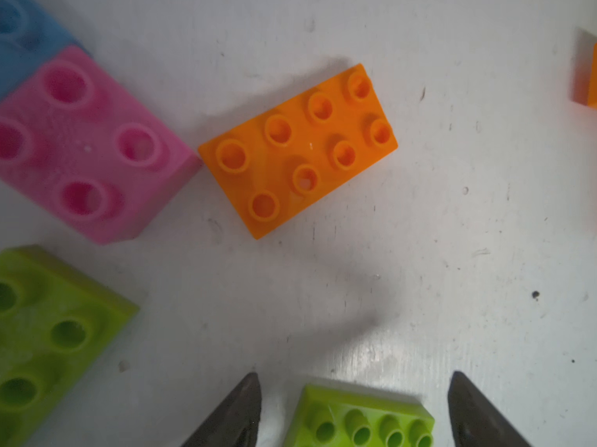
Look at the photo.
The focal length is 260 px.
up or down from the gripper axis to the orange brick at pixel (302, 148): Up.
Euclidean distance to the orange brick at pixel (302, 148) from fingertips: 76 mm.
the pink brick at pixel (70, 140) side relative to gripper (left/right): Left.
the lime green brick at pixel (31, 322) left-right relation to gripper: Left.
